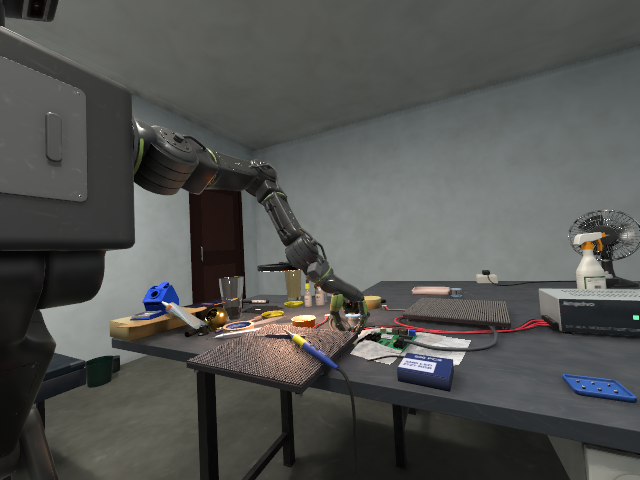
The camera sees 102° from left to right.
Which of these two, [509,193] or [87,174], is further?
[509,193]

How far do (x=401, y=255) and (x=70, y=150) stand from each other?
329.5 centimetres

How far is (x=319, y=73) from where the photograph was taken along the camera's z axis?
2568mm

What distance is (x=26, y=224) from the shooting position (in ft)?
0.917

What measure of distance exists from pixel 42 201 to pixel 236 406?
1.789m

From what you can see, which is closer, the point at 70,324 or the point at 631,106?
the point at 70,324

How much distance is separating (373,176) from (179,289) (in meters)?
2.775

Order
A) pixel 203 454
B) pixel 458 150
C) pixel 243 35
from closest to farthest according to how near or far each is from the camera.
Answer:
pixel 203 454, pixel 243 35, pixel 458 150

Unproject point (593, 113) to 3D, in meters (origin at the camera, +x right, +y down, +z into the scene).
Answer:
(2.656, -1.229, 2.545)

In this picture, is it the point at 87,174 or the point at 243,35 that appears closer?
the point at 87,174

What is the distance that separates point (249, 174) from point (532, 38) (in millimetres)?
3026

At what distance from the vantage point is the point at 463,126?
3.032 m

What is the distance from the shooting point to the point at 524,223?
9.086 ft

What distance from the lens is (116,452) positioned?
1330mm

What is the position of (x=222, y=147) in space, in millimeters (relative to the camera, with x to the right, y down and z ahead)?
(-1412, -1339, 3794)

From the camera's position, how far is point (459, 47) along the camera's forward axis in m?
2.329

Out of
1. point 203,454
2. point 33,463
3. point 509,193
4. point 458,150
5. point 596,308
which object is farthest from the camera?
point 458,150

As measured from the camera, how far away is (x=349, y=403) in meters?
1.642

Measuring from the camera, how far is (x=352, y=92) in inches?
114.52

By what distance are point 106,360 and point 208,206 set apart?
197.3 cm

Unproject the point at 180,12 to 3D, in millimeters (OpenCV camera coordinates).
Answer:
(-986, -1608, 1852)

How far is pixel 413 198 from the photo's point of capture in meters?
3.261

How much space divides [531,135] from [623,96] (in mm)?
732
